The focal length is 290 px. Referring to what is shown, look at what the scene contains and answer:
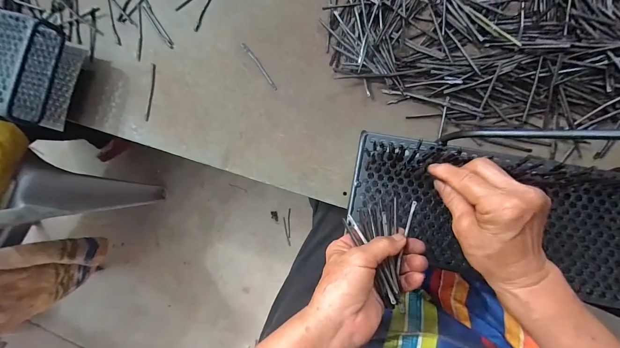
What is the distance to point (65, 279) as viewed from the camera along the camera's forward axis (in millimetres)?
719

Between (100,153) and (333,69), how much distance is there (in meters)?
0.918

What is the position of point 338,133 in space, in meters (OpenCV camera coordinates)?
(0.043, -0.062, 0.437)

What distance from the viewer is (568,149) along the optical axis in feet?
1.289

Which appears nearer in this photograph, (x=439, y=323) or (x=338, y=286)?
(x=338, y=286)

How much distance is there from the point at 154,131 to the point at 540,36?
23.45 inches

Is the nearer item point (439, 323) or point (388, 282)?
point (388, 282)

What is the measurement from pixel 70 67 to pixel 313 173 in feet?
1.395

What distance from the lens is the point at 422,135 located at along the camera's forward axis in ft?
1.377

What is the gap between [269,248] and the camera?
96.6 cm

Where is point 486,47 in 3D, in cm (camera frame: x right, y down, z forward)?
(25.8, -18.6, 41.8)

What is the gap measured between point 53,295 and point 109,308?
451 mm

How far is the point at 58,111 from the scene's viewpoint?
1.485ft

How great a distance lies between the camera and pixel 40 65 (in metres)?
0.421

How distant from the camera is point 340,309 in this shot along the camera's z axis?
241mm

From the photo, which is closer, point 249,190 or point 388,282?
point 388,282

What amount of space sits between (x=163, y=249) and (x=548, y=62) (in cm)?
117.2

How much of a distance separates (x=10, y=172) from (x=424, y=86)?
83.0 centimetres

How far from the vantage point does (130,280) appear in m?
1.062

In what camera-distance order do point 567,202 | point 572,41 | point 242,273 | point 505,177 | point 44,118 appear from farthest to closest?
point 242,273, point 44,118, point 572,41, point 567,202, point 505,177

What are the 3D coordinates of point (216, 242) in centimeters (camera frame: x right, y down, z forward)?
(-33.7, 24.5, 102.6)

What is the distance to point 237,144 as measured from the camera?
0.459 m

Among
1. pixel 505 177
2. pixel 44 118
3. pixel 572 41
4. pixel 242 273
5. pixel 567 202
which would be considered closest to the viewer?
pixel 505 177
